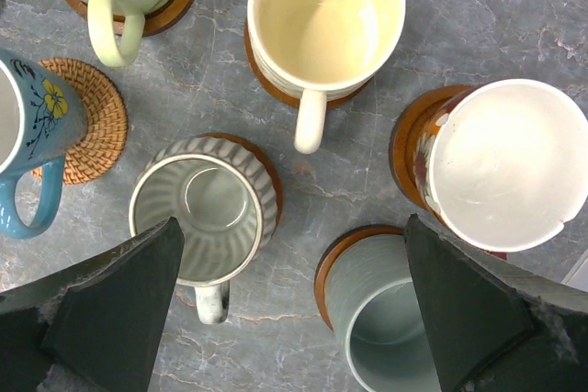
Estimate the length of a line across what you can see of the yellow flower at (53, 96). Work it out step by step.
Real span ≈ 2.3 cm
Opposite edges: (46, 78), (61, 116)
Span in pixels = √((61 − 46)² + (116 − 78)²) = 41 px
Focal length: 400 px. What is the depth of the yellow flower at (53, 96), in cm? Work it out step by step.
Distance from the camera = focal length × real span ÷ span in pixels = 400 × 2.3 ÷ 41 = 22.4 cm
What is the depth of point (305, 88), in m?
0.239
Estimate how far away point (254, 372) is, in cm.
36.1
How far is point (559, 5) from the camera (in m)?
0.327
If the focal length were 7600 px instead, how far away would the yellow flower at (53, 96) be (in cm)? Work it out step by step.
Distance from the camera = focal length × real span ÷ span in pixels = 7600 × 2.3 ÷ 41 = 426.3 cm
